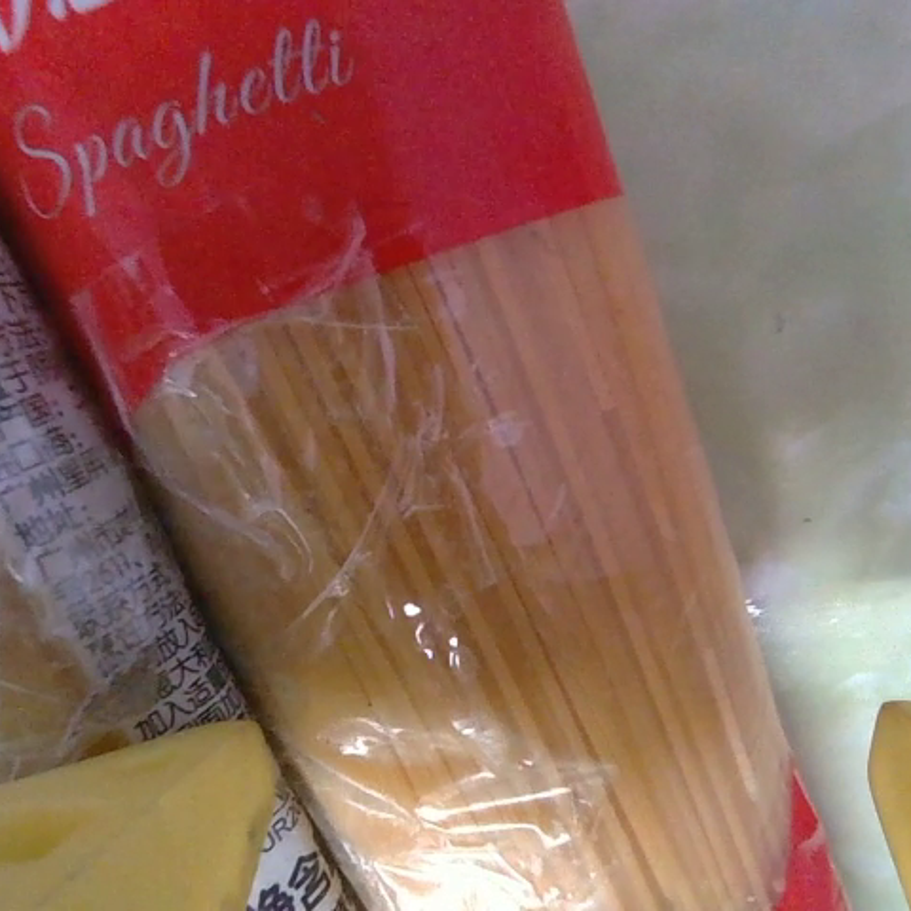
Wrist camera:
Q1. need to line the fingers up with the spaghetti bag at (327, 232), which way, left or right? Answer in a sentence.
A1. To bring the tool in line with the spaghetti bag at (327, 232), nudge it left.

Q2. What's the remaining forward stroke to the spaghetti bag at (327, 232)? Answer in a sentence.
A2. In the pointing direction, the distance still to close between the jaws and the spaghetti bag at (327, 232) is 0.2 in.

Q3. Gripper-frame vertical error to the spaghetti bag at (327, 232)? Answer in a sentence.
A3. In the wrist camera image, the vertical offset of the spaghetti bag at (327, 232) from the gripper's pointing line is 2.4 in up.

